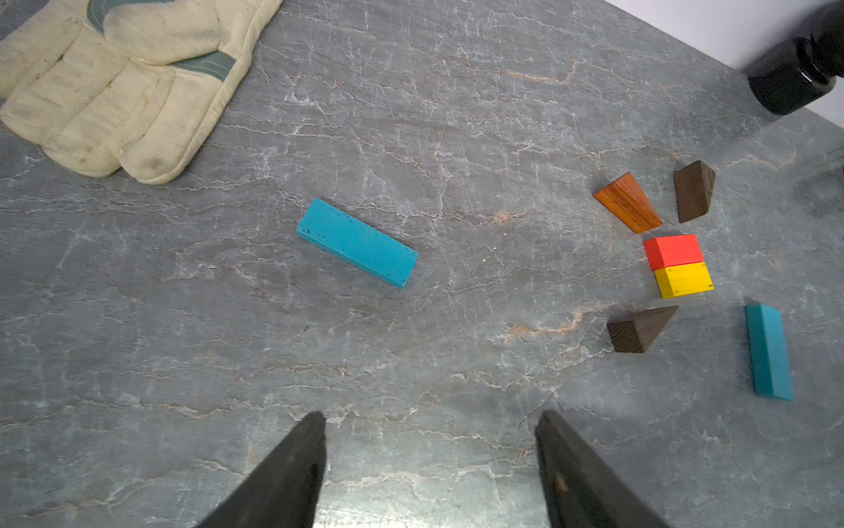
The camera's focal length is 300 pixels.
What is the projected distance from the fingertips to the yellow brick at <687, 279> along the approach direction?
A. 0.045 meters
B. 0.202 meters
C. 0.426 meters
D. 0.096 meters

B.

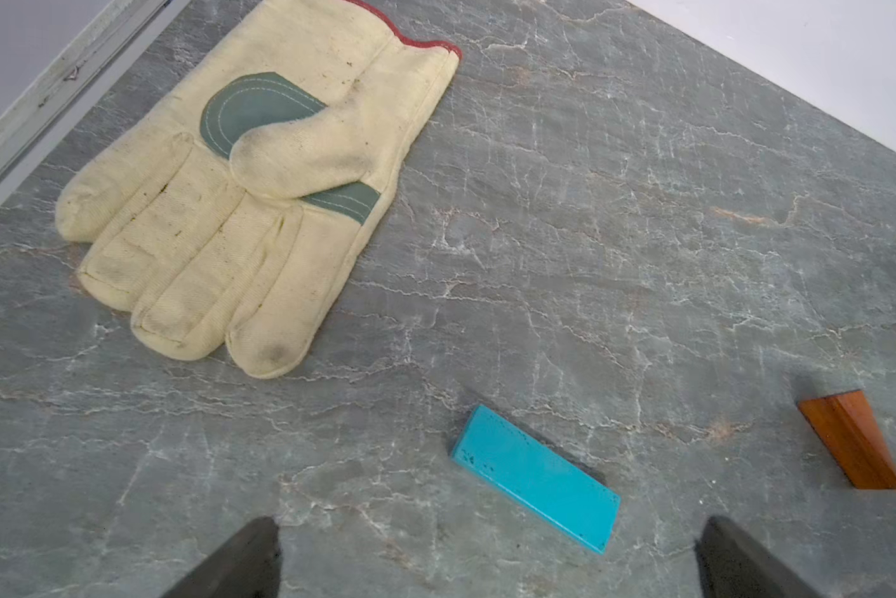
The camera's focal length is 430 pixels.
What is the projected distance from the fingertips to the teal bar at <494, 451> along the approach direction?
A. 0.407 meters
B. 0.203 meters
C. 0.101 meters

C.

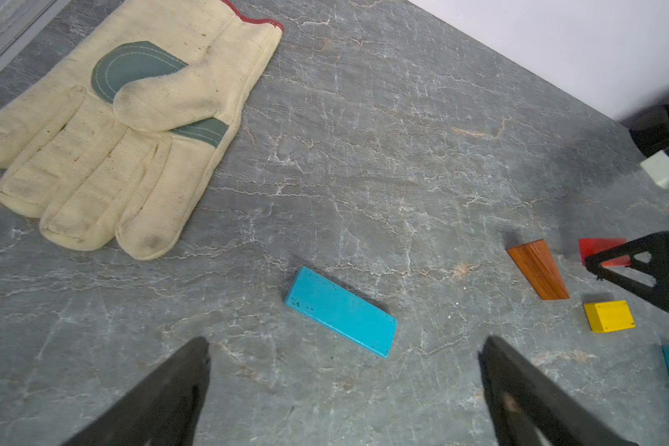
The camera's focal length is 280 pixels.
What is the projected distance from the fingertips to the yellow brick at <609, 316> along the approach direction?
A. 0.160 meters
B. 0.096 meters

A.

